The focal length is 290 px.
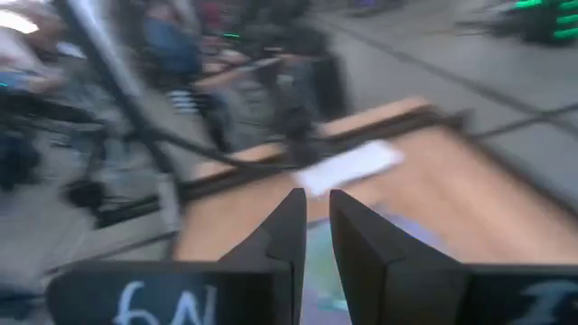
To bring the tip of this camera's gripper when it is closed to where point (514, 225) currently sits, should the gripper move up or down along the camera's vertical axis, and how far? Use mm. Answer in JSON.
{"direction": "down", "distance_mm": 91}

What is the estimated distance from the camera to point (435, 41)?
3808 mm

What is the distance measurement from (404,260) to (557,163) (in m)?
2.226

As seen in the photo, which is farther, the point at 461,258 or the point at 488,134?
the point at 488,134

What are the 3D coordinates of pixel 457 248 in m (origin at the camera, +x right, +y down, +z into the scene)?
(0.287, 0.148, 0.500)

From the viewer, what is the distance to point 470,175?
0.627 metres

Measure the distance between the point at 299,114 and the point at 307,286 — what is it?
1.337 ft

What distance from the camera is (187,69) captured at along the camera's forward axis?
7.630ft

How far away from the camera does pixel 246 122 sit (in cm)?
229.5

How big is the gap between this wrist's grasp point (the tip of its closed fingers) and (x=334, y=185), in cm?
61.5

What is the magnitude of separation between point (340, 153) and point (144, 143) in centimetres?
50.8

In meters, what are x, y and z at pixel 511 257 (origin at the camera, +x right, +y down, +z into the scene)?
(0.352, 0.152, 0.462)

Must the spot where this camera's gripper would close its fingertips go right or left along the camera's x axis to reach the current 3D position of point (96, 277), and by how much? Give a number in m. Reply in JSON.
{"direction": "left", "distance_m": 0.033}

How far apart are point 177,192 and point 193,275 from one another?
2.777ft

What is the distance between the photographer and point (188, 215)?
0.786 m

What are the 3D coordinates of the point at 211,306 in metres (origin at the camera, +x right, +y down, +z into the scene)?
(-0.009, 0.017, 0.035)

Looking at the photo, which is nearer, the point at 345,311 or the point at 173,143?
the point at 345,311

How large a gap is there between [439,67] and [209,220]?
3260mm

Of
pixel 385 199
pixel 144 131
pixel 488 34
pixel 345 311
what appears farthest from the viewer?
pixel 488 34

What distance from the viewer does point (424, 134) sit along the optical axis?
0.795 m

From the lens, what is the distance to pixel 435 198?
603mm

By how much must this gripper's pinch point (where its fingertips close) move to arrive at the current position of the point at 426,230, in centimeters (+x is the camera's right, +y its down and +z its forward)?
(24.5, 10.9, 43.8)

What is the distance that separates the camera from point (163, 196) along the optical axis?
0.783 meters

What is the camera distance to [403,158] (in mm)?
737

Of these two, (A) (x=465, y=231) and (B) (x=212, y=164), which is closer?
(A) (x=465, y=231)

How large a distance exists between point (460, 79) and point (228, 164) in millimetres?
2756

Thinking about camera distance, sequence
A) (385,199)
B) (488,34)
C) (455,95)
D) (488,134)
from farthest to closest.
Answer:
(488,34), (455,95), (488,134), (385,199)
